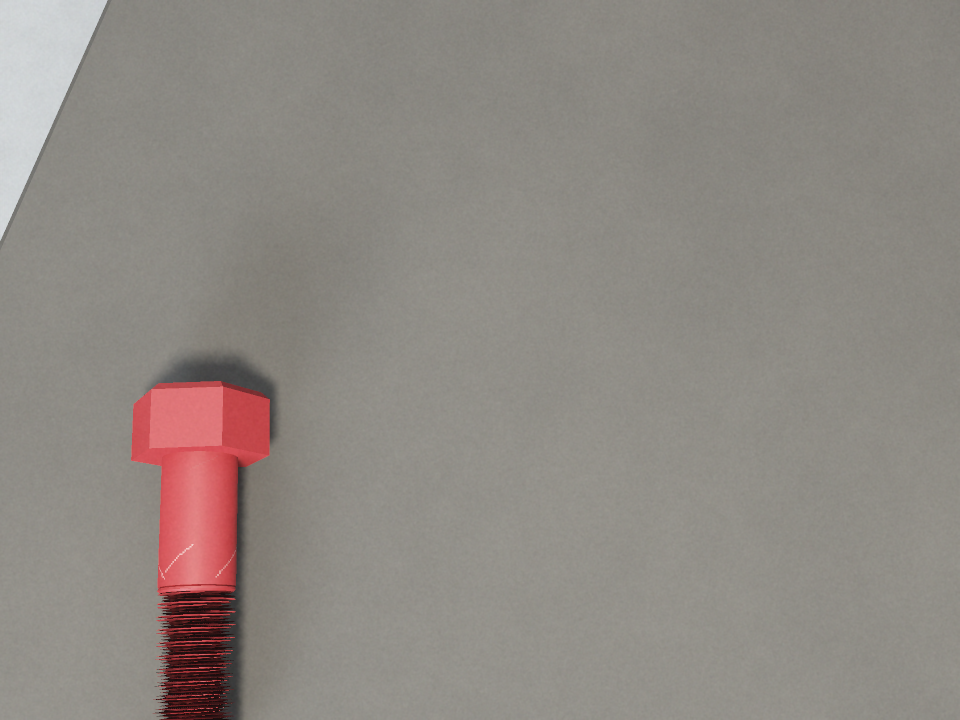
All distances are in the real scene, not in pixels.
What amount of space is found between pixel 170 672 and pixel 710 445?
0.123 m

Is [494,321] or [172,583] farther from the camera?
[494,321]

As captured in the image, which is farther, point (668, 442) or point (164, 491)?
point (668, 442)

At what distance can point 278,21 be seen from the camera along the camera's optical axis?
0.916 ft

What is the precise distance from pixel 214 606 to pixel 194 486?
0.024 metres

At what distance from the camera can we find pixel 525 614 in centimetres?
24.3

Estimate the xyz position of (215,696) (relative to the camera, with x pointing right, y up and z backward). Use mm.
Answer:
(-52, -66, -224)

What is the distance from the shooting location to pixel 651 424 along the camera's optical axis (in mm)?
254

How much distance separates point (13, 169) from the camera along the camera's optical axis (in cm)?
79.0

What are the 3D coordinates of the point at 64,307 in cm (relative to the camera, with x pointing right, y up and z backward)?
(-9.5, 1.2, -26.0)

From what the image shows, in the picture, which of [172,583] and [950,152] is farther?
[950,152]

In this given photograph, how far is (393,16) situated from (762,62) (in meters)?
0.091

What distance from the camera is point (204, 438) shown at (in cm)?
22.7

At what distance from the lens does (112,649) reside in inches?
9.47

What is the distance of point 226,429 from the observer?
229mm

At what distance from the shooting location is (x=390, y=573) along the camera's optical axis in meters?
0.245

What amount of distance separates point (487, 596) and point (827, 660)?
0.239 ft

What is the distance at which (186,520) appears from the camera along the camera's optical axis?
227mm

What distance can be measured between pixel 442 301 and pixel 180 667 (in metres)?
0.097

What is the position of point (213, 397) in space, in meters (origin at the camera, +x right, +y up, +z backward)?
(-0.054, -0.008, -0.229)

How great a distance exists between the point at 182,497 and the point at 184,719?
0.140 ft
